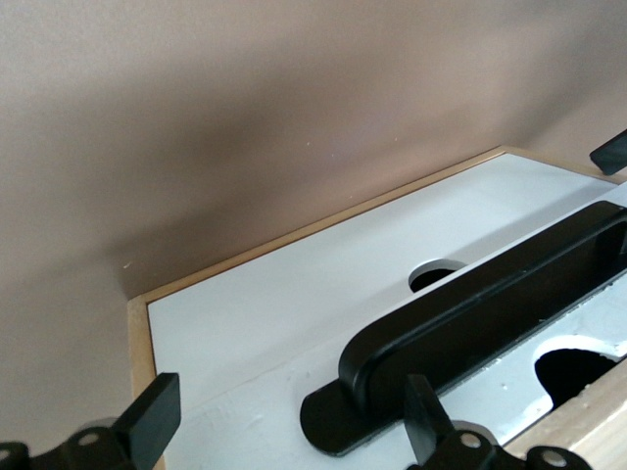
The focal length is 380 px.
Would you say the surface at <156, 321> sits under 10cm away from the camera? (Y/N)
N
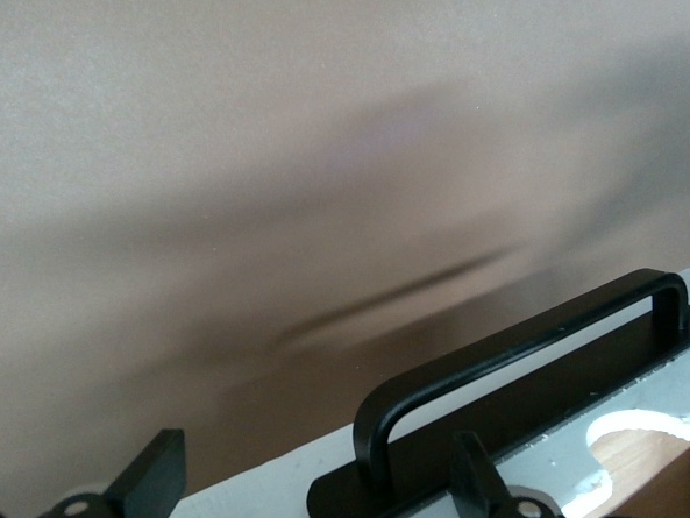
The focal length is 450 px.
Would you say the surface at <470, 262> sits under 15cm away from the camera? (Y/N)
N
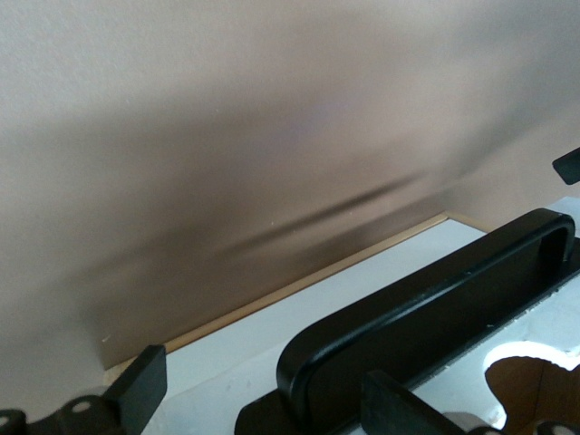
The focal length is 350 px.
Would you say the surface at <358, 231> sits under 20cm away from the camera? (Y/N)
N
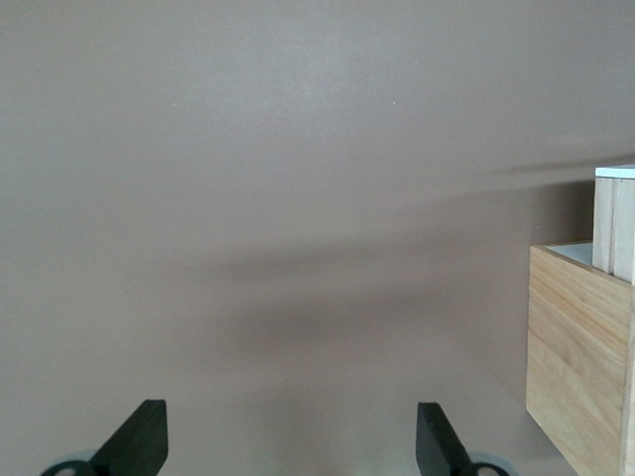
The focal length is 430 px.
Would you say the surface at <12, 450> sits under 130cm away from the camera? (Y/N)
Y
